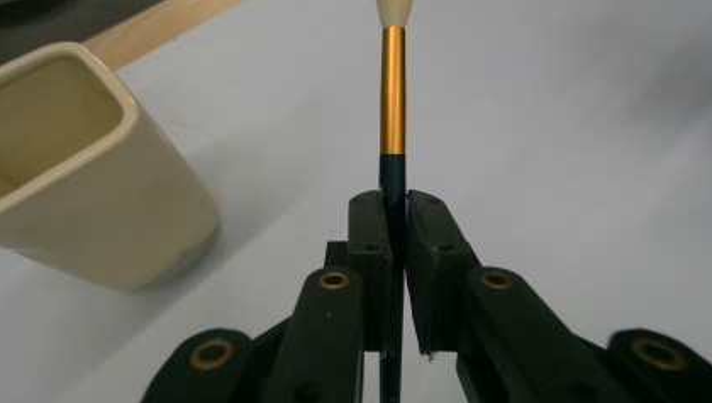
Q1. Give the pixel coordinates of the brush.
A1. [392, 92]

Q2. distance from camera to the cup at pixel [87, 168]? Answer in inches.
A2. Roughly 5.9 inches.

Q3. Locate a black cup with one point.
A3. I can't find the black cup in this picture.

